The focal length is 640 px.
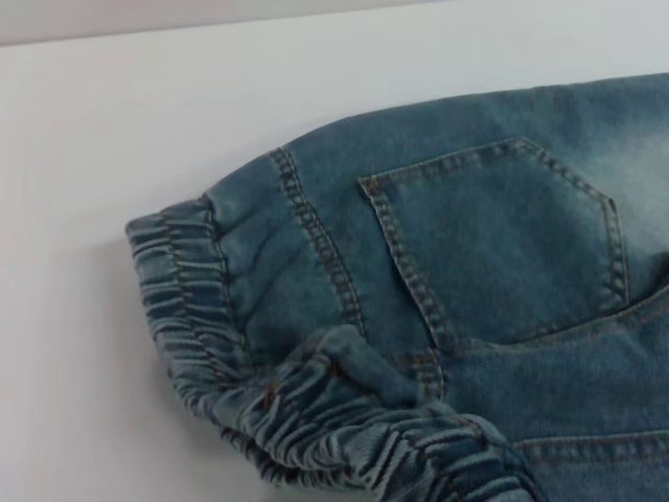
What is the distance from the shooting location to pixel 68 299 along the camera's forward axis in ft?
1.040

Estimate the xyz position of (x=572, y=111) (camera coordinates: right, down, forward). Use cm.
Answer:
(15.6, -9.1, 40.7)

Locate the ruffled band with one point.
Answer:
(345, 419)

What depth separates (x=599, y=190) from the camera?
14.81 inches

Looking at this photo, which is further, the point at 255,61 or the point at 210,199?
the point at 255,61

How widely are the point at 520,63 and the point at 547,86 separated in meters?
0.027

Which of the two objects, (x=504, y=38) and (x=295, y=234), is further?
(x=504, y=38)

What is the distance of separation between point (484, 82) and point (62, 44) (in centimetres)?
26.6

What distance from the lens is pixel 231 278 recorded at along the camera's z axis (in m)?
0.319

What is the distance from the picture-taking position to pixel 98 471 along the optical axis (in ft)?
0.917

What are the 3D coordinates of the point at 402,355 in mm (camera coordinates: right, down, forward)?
(38, 50, 314)

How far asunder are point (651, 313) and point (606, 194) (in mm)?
78

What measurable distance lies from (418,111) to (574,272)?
0.133 meters

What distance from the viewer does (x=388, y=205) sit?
35.4 cm

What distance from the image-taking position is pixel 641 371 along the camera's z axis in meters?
0.314

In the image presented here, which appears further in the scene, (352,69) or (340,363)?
(352,69)

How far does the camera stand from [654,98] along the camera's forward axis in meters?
0.420

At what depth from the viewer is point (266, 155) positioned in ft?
1.147
